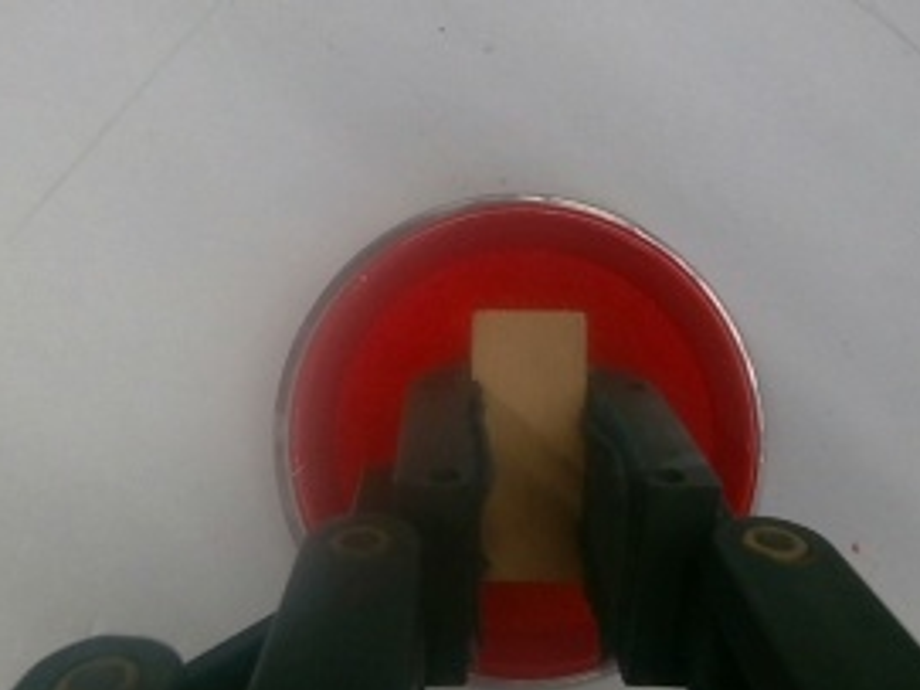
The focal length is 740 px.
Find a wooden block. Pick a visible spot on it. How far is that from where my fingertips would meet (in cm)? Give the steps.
Where the fingertips would meet: pixel (522, 450), depth ≈ 11.2 cm
Wooden block: pixel (527, 345), depth ≈ 9.7 cm
Ahead = object depth - fingertip depth = 9.7 - 11.2 = -1.5 cm
Right of the fingertips ≈ 0.0 cm
Down from the fingertips ≈ -1.5 cm
Distance = √(ahead² + right² + down²) = √((-1.5)² + 0.0² + (-1.5)²) = 2.1 cm
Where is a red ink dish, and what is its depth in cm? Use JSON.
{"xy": [493, 253], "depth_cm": 12.1}
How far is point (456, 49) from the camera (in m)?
0.14
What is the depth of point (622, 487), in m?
0.08
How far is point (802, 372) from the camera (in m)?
0.14
